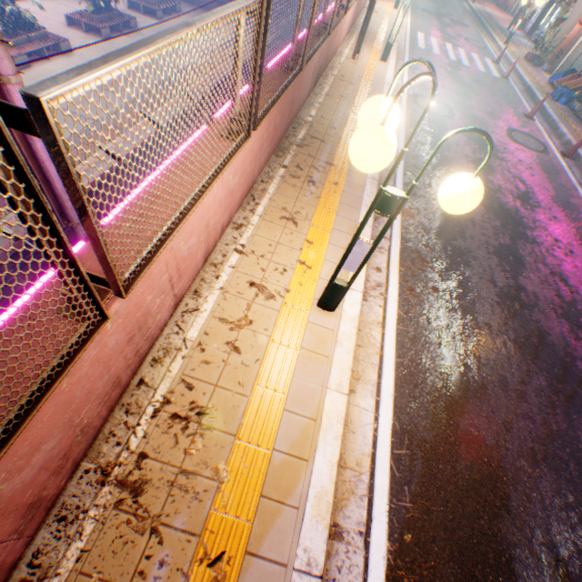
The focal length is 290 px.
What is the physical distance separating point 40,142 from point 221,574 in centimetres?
445

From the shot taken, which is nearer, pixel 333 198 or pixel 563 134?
pixel 333 198

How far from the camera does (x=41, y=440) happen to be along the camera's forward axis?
1.62 metres

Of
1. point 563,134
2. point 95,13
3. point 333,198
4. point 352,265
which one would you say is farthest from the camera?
point 95,13

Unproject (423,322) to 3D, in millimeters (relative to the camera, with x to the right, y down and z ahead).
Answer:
(1826, 433, 4016)

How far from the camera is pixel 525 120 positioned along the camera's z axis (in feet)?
34.6

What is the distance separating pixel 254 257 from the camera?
3.73 metres

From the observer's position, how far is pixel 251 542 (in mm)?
2152

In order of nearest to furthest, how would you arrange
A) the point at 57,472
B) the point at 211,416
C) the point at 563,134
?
the point at 57,472 < the point at 211,416 < the point at 563,134

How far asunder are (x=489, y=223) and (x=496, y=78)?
12.4 metres

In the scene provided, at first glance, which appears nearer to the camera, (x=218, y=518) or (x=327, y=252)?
(x=218, y=518)

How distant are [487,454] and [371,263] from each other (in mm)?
2697

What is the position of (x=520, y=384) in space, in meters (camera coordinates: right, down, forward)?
(2.99, 1.21, 3.78)

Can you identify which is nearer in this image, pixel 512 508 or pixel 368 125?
pixel 368 125

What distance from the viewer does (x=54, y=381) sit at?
149 centimetres

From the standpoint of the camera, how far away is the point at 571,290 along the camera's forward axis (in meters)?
5.21

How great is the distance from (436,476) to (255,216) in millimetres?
3733

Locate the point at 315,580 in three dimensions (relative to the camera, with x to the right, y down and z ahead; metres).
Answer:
(0.17, 2.10, 2.11)

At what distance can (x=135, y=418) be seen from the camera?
2426 millimetres

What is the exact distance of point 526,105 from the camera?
1174cm

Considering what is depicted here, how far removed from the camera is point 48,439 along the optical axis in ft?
5.53

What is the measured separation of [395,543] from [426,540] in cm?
30

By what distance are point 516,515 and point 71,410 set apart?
4018 mm
